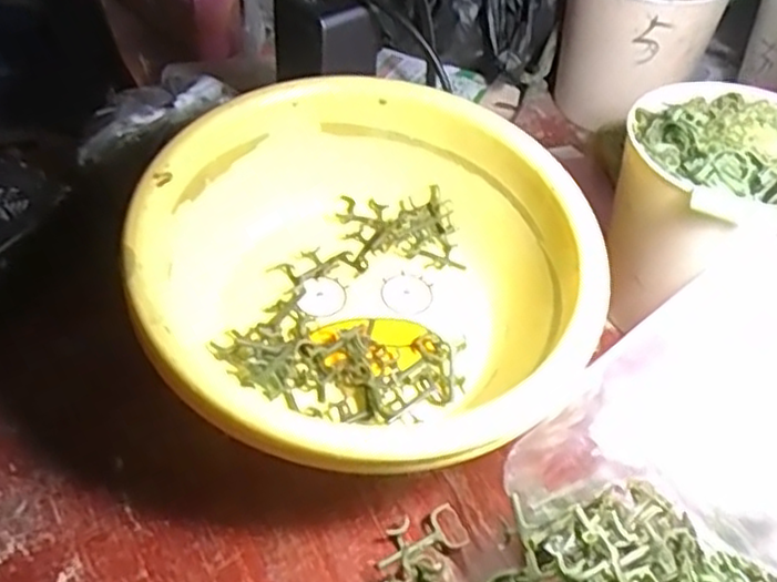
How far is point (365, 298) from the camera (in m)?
0.34
